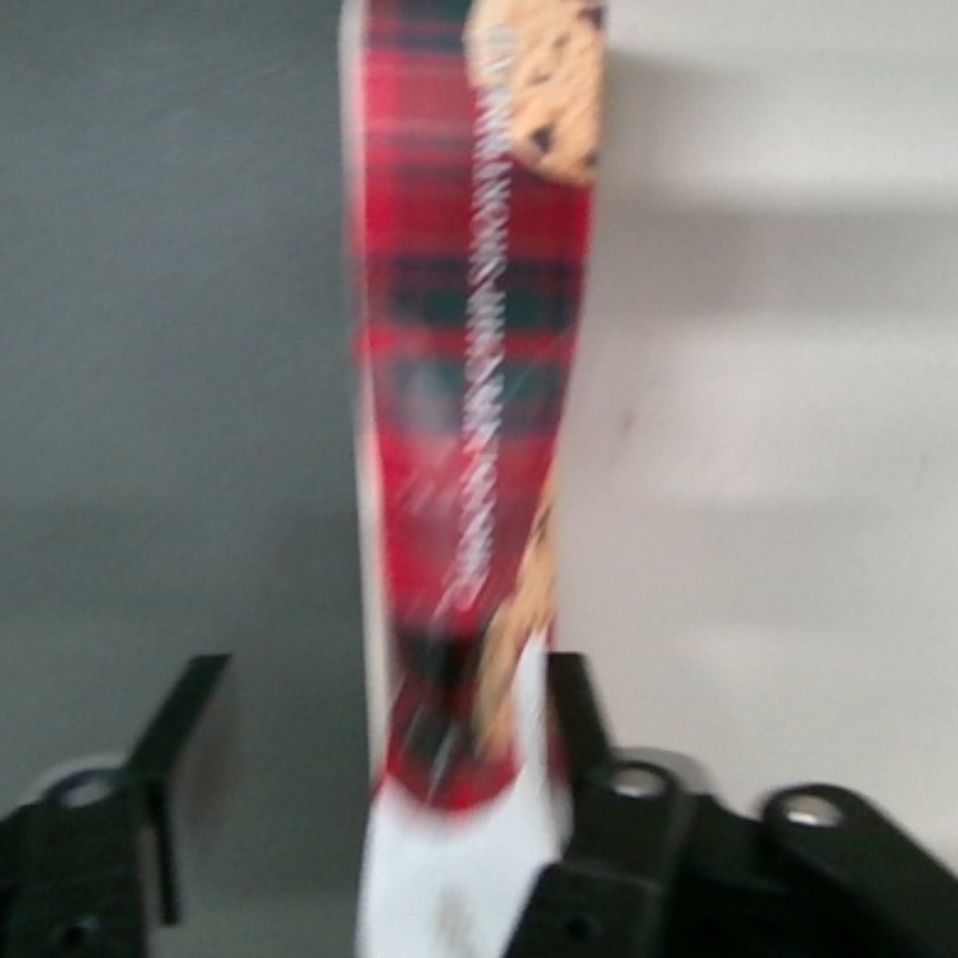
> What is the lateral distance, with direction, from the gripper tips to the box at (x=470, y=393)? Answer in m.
For the box at (x=470, y=393): 0.016 m right.
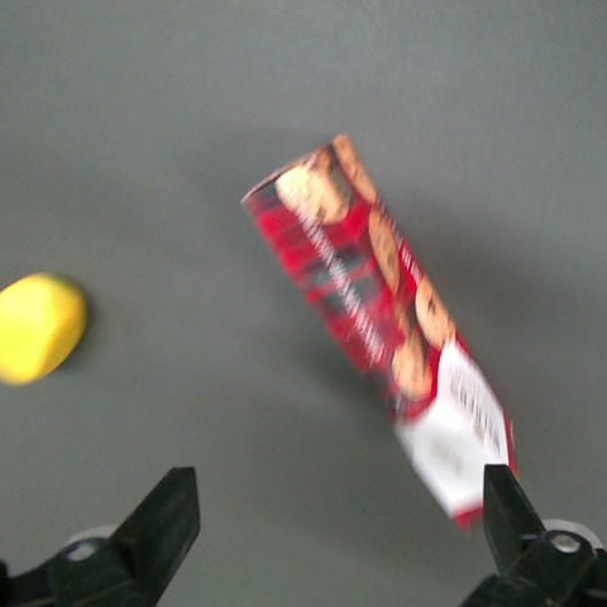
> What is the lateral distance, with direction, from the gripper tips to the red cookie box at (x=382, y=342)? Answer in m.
For the red cookie box at (x=382, y=342): 0.018 m right.
